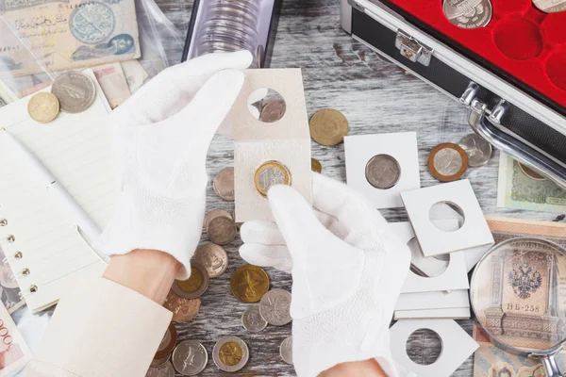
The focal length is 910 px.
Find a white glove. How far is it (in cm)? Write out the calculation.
Position in the image: (169, 155)
Endpoints: (125, 253), (203, 57)
Apparent size = sqrt((203 - 125)**2 + (253 - 57)**2) = 211 px
True size ~ 12.8 cm
Distance = focal length * true size / apparent size = 910 * 12.8 / 211 = 55.2 cm
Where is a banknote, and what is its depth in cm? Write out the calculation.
Position in the image: (112, 83)
Endpoints: (103, 64), (122, 103)
Apparent size = sqrt((122 - 103)**2 + (103 - 64)**2) = 43 px
True size ~ 3.1 cm
Distance = focal length * true size / apparent size = 910 * 3.1 / 43 = 65.6 cm
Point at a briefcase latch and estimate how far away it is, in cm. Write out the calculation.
Position in the image: (413, 48)
Endpoints: (396, 36), (429, 61)
Apparent size = sqrt((429 - 396)**2 + (61 - 36)**2) = 41 px
True size ~ 2.7 cm
Distance = focal length * true size / apparent size = 910 * 2.7 / 41 = 59.9 cm
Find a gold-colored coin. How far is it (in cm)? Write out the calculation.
Position in the image: (328, 127)
Endpoints: (308, 125), (348, 128)
Apparent size = sqrt((348 - 308)**2 + (128 - 125)**2) = 40 px
True size ~ 2.8 cm
Distance = focal length * true size / apparent size = 910 * 2.8 / 40 = 63.7 cm
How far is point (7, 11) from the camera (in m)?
0.647
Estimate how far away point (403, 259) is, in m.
0.559
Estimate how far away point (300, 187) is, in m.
0.550
